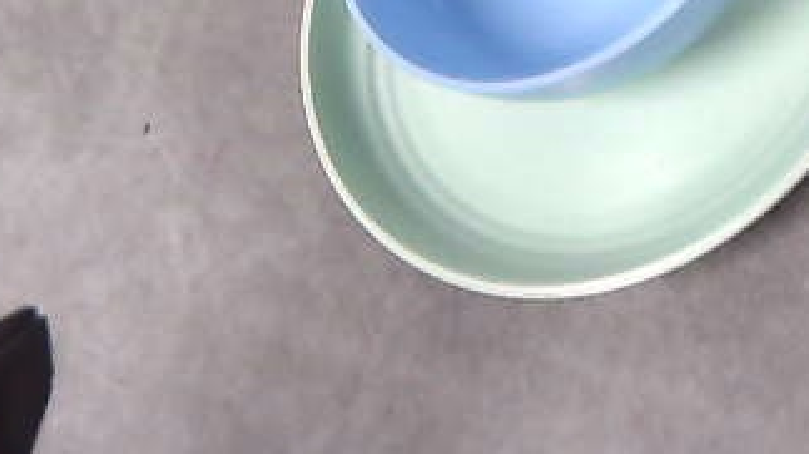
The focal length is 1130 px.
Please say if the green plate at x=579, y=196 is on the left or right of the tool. right
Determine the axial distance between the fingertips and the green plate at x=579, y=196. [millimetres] 196 mm
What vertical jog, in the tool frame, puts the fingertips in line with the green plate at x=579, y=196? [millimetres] 85 mm down
